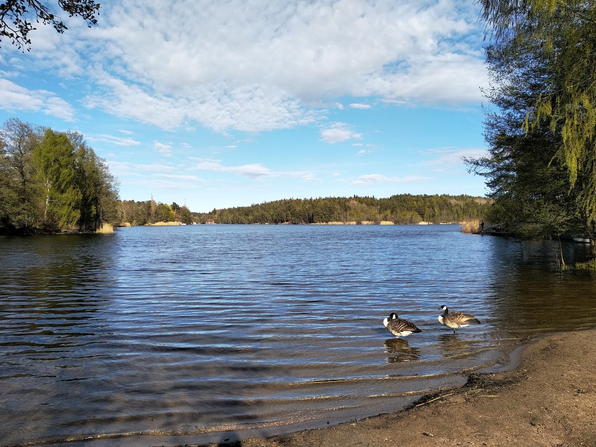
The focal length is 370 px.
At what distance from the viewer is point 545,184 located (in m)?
16.4

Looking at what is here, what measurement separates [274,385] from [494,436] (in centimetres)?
329

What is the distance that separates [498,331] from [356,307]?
4319mm

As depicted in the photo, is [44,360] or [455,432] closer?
[455,432]

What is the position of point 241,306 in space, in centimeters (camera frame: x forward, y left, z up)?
(1220, 188, -276)

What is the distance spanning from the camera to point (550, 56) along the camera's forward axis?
43.2 ft

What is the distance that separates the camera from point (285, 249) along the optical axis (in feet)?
123

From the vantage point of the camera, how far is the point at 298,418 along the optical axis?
4.93 m

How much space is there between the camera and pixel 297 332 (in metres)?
9.19

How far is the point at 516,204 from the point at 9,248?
39.7 m

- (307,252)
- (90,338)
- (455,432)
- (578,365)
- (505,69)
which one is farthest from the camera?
(307,252)

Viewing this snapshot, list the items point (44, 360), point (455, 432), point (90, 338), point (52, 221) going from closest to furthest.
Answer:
point (455, 432) < point (44, 360) < point (90, 338) < point (52, 221)

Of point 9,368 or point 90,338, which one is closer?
point 9,368

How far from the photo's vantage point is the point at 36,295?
44.3 feet

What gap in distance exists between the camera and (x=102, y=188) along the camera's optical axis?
223ft

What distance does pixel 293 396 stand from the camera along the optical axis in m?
5.65

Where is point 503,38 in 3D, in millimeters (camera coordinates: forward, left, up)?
(13055, -7297, 6557)

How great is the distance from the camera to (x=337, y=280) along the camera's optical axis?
17.9 m

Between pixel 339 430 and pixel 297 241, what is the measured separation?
157 ft

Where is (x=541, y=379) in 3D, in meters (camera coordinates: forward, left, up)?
(5.61, -3.71, -2.37)

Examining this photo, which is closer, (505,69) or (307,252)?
(505,69)

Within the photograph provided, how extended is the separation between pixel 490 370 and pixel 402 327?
2127 millimetres

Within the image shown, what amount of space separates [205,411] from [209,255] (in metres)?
26.9
